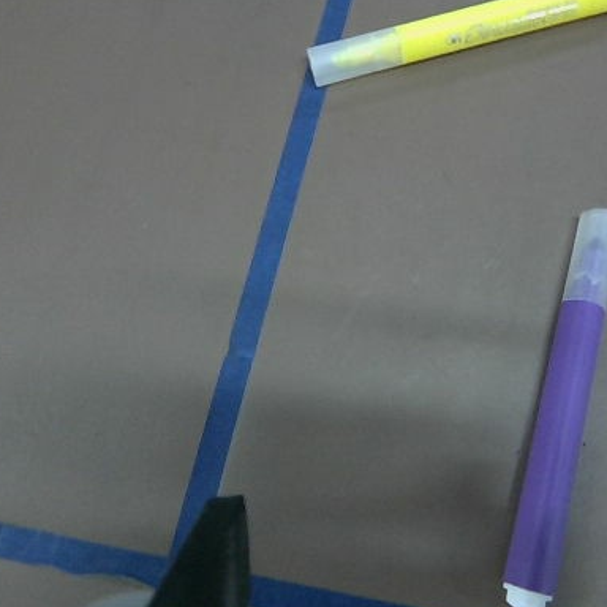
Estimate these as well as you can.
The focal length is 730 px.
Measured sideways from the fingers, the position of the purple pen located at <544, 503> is 3 cm right.
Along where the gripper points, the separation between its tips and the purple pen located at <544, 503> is 7 cm.
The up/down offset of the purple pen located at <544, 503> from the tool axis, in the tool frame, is 3 cm down.
